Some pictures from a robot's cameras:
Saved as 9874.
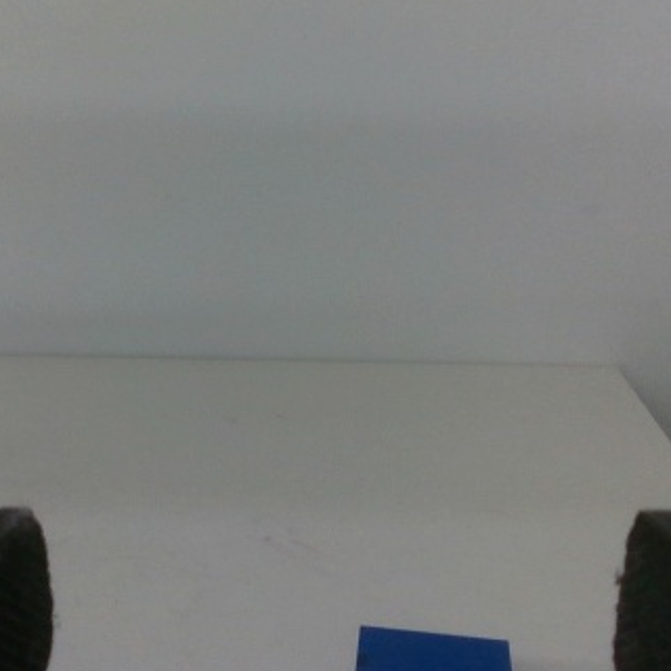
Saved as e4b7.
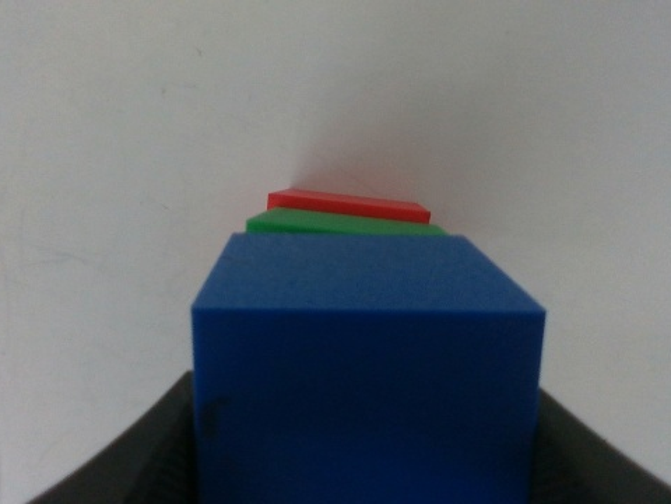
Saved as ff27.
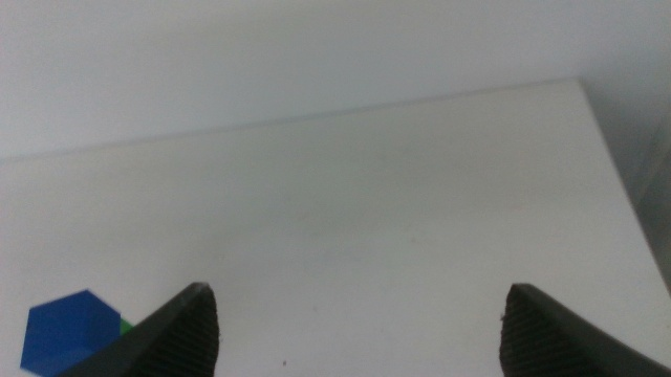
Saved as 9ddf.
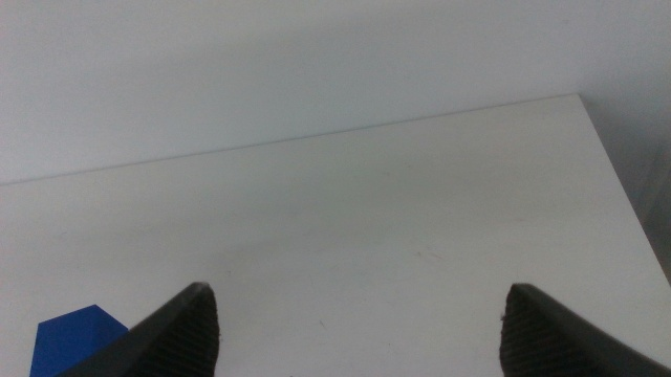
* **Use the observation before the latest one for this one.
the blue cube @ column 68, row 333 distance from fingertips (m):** 0.347
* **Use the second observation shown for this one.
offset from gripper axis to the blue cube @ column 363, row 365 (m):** right: 0.000, up: 0.028
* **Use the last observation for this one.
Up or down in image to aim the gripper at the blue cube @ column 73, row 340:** down
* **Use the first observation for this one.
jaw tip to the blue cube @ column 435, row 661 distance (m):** 0.230
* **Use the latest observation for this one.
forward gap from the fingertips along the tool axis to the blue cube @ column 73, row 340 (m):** 0.216
